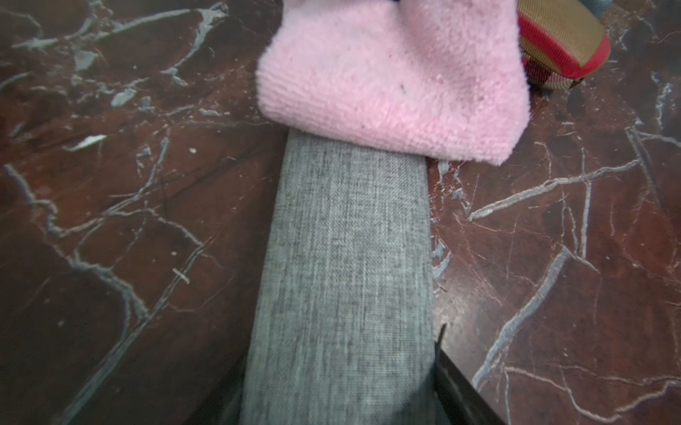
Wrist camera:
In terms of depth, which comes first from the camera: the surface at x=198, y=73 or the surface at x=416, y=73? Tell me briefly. The surface at x=416, y=73 is closer.
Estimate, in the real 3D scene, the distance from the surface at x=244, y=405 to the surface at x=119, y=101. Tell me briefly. Looks like 15.0 cm.
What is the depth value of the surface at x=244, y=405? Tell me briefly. Estimated at 6.6 cm.
